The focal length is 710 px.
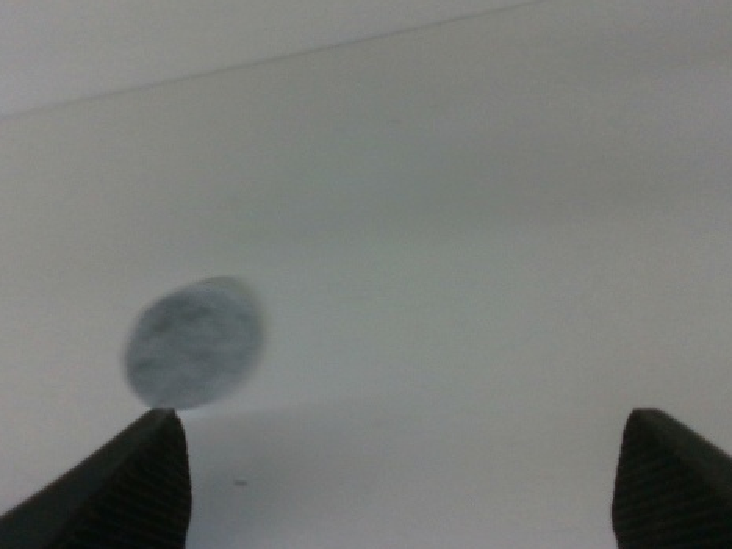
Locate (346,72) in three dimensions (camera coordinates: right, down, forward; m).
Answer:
(-0.016, -0.161, 0.565)

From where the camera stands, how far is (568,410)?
1.234 ft

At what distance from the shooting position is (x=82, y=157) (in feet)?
1.95

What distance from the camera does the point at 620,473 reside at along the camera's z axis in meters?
0.12

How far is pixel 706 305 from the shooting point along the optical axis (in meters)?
0.39

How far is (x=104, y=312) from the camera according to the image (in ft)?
1.61

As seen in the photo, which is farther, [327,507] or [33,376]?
[33,376]

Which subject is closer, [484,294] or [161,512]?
[161,512]

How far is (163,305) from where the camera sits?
18.75 inches

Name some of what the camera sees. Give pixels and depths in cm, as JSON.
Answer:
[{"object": "cup mat", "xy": [191, 341], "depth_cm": 45.3}]

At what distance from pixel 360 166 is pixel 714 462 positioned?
0.42 meters

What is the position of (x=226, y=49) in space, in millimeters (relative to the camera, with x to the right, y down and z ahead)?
(-114, -183, 574)

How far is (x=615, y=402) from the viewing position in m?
0.37

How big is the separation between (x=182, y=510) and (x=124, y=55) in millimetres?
535

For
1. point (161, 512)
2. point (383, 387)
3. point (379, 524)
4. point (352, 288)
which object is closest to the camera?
point (161, 512)

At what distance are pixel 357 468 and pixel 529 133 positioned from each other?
253mm

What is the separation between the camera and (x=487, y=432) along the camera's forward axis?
38.0 centimetres

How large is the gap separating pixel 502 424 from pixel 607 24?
1.039ft
